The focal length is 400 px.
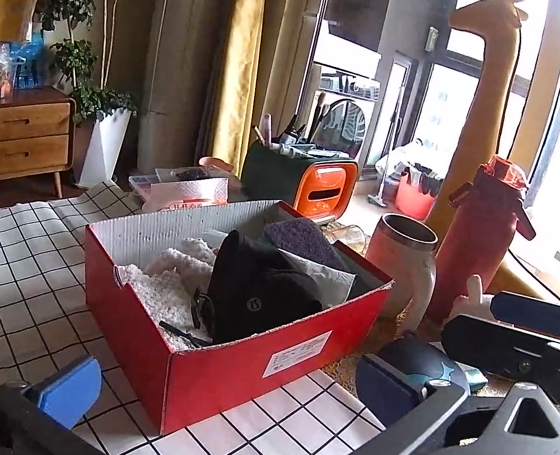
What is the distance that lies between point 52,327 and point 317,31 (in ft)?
5.57

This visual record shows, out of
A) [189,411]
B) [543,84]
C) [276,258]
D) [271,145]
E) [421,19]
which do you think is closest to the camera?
[189,411]

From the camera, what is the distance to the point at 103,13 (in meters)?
1.51

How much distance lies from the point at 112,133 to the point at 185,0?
0.71 m

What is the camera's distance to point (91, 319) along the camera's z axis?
0.40 metres

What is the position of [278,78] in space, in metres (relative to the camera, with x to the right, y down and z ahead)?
(0.008, -0.705, 1.799)

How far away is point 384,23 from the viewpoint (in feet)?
7.34

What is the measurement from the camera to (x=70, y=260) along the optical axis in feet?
1.60

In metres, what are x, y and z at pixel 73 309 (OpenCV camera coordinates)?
(-0.236, 0.091, 0.406)

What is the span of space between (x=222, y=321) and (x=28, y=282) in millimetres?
273

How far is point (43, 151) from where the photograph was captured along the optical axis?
1474mm

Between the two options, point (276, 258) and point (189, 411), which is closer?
point (189, 411)

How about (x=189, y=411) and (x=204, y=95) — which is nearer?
(x=189, y=411)

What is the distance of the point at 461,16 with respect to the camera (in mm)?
996

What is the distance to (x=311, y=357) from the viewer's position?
393 millimetres

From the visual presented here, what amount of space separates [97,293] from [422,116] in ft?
10.15

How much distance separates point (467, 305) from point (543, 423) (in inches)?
19.49

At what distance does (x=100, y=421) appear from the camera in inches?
11.53

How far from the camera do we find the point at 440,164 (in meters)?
2.90

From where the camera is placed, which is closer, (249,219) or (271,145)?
(249,219)

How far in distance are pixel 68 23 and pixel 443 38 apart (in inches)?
100.82

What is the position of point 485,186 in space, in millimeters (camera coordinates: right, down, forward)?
(296, -63, 516)

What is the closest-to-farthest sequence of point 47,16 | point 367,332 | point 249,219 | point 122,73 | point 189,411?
point 189,411 < point 367,332 < point 249,219 < point 47,16 < point 122,73
